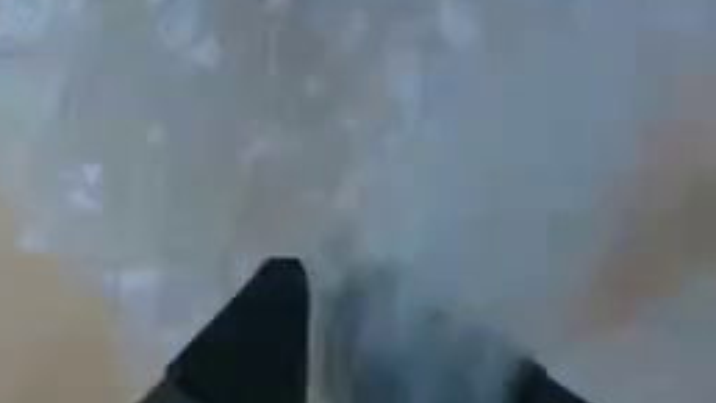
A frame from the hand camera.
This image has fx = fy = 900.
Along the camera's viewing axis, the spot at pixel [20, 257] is 16.5 centimeters out.
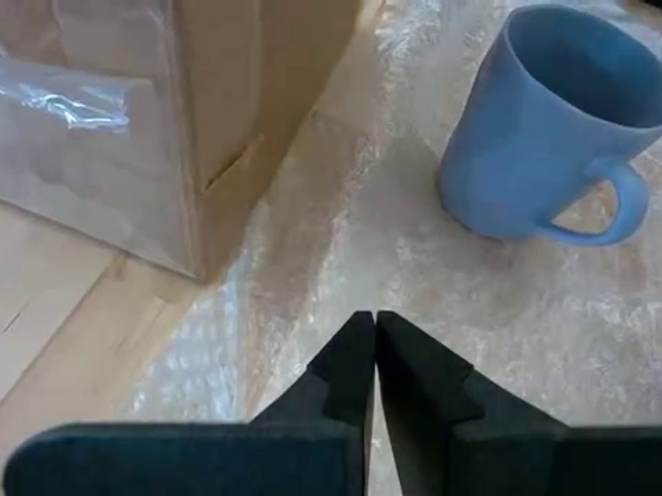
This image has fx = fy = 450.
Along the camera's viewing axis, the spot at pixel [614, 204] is 29.9 centimeters out.
